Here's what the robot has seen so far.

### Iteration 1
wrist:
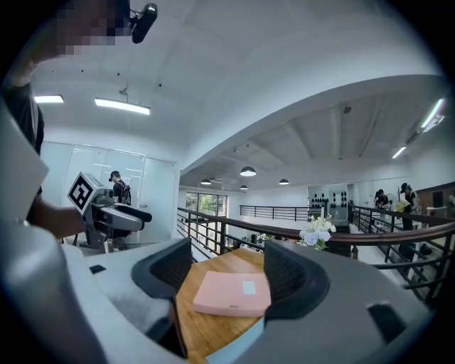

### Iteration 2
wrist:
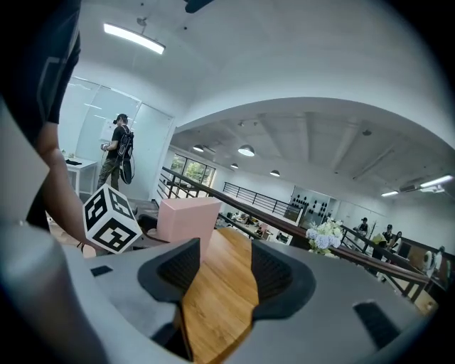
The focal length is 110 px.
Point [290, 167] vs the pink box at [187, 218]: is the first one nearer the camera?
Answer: no
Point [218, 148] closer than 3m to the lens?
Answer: no
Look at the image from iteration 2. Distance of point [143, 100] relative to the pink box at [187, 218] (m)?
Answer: 3.18m
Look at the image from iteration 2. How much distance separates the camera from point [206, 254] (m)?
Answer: 0.51m
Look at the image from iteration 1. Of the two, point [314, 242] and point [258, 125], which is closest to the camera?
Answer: point [314, 242]
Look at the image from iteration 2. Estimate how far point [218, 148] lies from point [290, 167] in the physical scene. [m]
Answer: 4.50m
